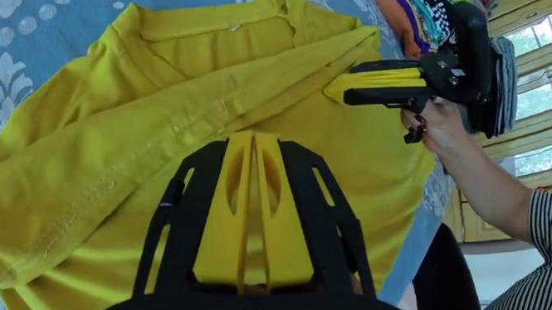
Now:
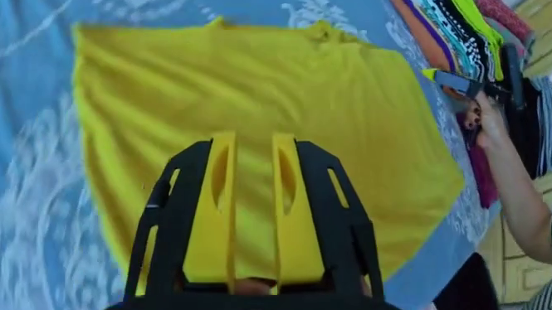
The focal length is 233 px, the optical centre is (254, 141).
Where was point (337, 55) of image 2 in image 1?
[301, 37]
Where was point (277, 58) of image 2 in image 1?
[225, 59]
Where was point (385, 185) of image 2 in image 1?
[364, 196]
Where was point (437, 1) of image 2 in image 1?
out of view
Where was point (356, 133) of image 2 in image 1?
[332, 145]
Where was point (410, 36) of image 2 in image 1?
out of view
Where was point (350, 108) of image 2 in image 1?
[323, 112]
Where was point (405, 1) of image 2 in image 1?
out of view
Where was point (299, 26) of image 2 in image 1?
out of view
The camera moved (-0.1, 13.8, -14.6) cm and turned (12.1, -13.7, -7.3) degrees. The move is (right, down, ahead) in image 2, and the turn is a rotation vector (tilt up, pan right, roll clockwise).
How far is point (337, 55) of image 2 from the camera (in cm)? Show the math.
Match in image 1: (301, 37)
Lens distortion: too large to triangulate
Estimated depth ≈ 59.9 cm
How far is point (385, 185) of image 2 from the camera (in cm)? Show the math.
Match in image 1: (364, 196)
Lens distortion: too large to triangulate
Estimated depth ≈ 50.8 cm
